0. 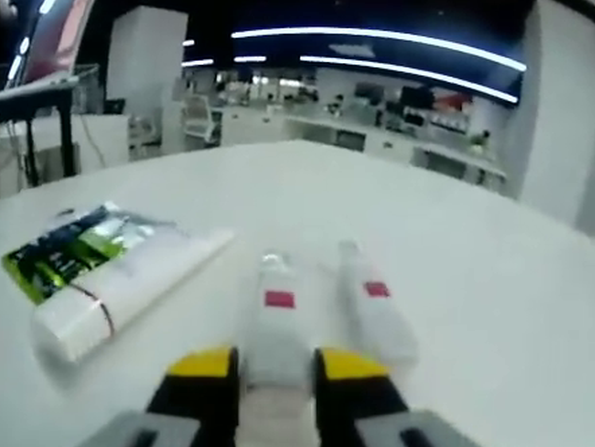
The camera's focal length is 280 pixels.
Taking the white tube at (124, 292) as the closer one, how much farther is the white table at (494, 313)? 58 millimeters
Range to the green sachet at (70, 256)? 184 millimeters
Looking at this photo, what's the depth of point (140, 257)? 172 millimeters
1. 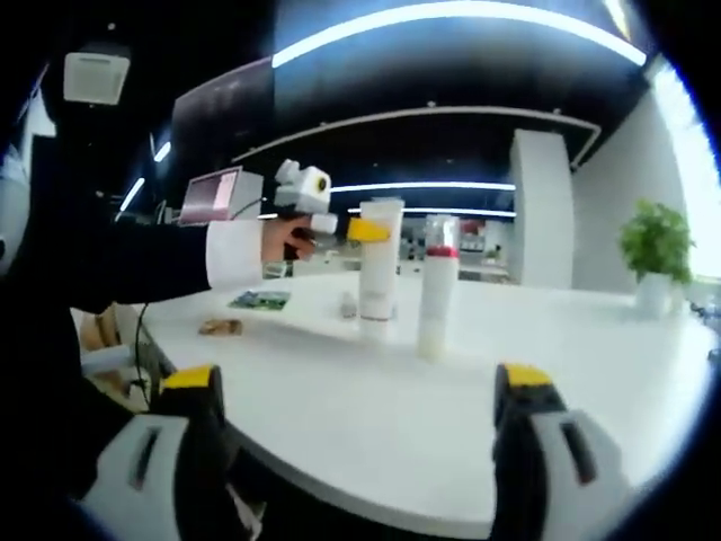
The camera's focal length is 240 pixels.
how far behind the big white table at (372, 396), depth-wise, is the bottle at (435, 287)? 70 millimeters
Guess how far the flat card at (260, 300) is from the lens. 495 millimeters
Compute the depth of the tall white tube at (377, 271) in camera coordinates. 296 millimeters
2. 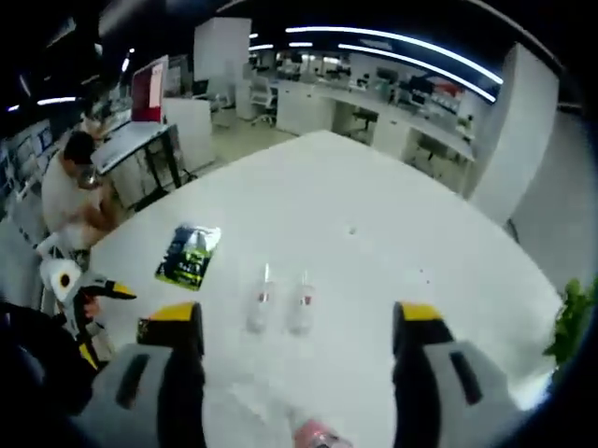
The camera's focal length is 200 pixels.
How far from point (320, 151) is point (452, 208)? 593 millimeters
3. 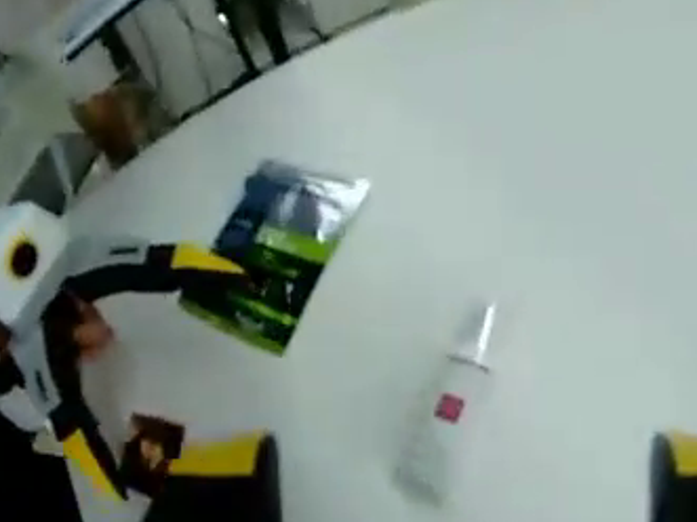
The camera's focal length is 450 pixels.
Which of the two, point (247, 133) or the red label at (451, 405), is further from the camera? point (247, 133)
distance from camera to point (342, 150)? 403 millimeters
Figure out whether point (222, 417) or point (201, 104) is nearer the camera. point (222, 417)
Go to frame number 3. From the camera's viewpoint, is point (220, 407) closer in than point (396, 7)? yes
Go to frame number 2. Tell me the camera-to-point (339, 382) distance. 227 millimeters
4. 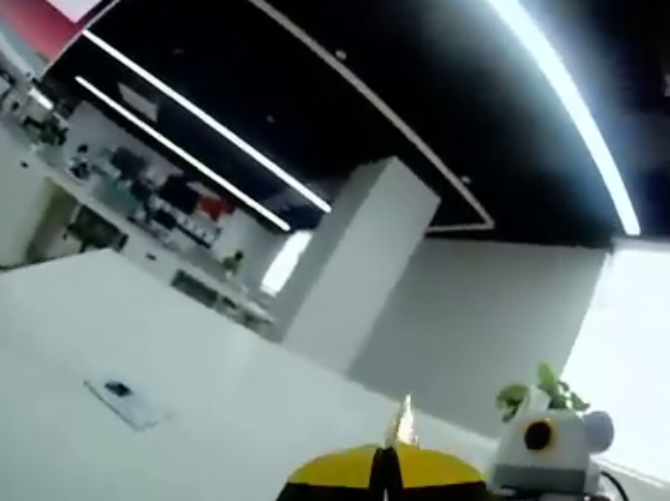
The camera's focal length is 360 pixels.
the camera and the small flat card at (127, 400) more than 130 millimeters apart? yes
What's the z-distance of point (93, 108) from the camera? 4594 millimeters
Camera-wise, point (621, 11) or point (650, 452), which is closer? point (621, 11)
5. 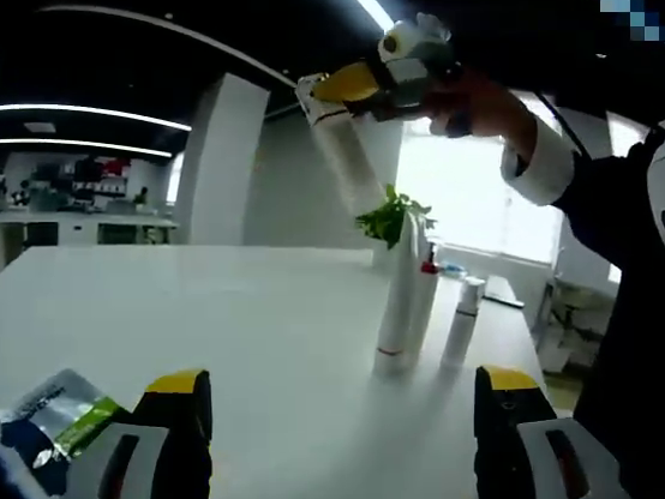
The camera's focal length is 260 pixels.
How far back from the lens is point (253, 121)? 2943 millimeters
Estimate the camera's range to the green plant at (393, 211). 1046 millimeters
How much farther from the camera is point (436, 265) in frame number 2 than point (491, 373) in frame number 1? 190 millimeters
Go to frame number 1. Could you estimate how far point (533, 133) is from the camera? 2151 millimeters
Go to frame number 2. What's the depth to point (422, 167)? 2443 millimeters
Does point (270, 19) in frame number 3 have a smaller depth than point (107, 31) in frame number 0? yes
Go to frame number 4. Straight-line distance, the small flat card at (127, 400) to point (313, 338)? 2922 millimeters
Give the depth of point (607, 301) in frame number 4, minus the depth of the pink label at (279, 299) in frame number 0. 2080 millimeters
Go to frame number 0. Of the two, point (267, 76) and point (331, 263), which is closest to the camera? point (331, 263)
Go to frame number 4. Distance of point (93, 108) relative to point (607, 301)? 6985 millimeters
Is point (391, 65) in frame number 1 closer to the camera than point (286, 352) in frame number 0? no
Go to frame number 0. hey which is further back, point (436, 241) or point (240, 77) point (240, 77)
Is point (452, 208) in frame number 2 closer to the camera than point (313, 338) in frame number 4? yes
